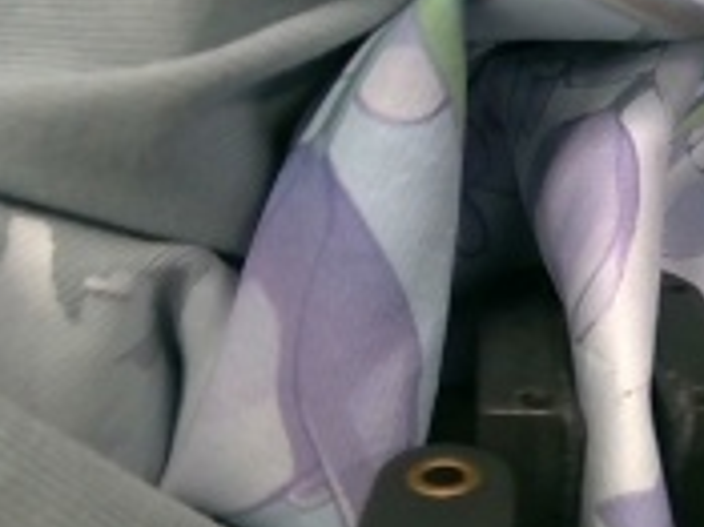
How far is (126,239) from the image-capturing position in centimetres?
9.6

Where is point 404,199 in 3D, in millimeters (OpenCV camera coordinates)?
(5, -6, 82)

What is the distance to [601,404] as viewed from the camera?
0.251 ft

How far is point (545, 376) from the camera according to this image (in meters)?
0.079

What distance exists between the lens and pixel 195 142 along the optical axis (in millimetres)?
93

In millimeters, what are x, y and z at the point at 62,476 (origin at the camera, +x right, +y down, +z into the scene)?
(-25, 19, 82)

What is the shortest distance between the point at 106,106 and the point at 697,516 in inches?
2.68

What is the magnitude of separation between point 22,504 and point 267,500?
21mm

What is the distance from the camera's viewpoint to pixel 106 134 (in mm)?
92

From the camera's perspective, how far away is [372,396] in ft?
0.270

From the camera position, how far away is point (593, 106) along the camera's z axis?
0.289 feet

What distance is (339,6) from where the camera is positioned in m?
0.089

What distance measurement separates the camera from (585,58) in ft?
0.301

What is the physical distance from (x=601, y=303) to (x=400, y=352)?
0.77 inches

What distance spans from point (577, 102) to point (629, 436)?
0.036m

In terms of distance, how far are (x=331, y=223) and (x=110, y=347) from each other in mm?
27

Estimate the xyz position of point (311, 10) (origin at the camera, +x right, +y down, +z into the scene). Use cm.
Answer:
(-0.4, -2.5, 9.0)

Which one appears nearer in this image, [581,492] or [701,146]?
[581,492]

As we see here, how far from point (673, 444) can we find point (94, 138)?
6.3 cm
